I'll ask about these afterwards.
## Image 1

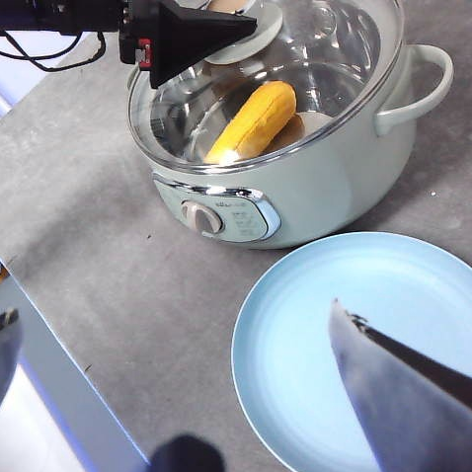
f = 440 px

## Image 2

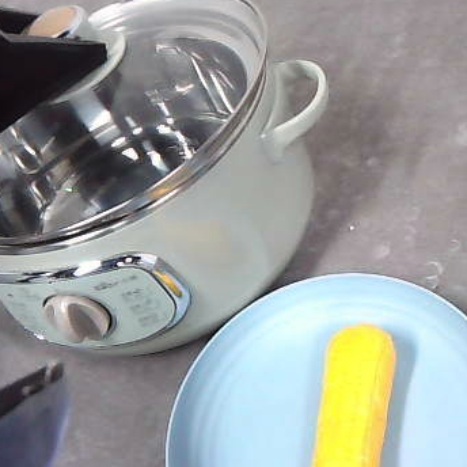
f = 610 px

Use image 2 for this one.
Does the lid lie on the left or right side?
left

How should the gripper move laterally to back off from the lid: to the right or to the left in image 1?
left

